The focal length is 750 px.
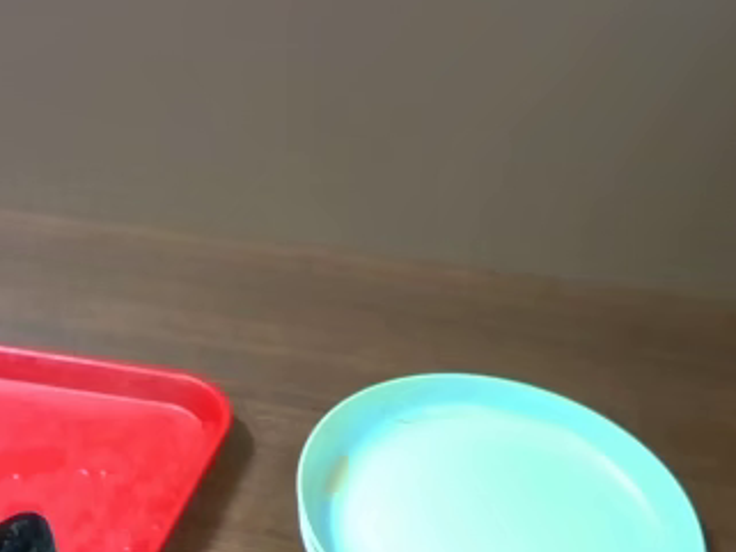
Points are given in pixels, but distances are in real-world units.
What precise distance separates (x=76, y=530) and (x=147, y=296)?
9.21 inches

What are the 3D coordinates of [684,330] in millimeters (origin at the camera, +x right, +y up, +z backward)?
(238, -41, -544)

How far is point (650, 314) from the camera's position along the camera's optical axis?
565 millimetres

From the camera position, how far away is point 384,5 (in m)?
0.55

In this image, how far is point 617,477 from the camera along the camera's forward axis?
1.217ft

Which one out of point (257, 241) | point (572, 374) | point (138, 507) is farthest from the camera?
point (257, 241)

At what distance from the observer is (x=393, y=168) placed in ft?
1.96

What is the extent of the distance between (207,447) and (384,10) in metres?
0.34

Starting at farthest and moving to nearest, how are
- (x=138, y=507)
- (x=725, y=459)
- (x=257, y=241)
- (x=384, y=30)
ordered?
(x=257, y=241) → (x=384, y=30) → (x=725, y=459) → (x=138, y=507)

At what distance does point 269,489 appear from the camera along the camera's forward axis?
37.0 cm

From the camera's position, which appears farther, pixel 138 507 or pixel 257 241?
pixel 257 241

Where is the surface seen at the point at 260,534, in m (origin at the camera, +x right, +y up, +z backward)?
(-0.049, -0.118, -0.342)

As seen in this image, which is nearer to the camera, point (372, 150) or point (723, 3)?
point (723, 3)

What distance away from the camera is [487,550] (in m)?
0.33

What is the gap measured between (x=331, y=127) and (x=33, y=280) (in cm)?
25.0

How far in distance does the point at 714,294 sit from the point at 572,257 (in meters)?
0.12

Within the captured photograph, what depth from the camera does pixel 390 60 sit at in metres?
0.56

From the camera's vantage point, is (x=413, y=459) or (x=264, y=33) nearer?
(x=413, y=459)

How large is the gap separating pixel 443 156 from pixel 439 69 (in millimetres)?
68

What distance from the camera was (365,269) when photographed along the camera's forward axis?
609 millimetres

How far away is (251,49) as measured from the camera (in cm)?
57.7

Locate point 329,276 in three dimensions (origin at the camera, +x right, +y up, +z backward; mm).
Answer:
(-30, 0, -596)

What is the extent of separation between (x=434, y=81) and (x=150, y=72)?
226mm
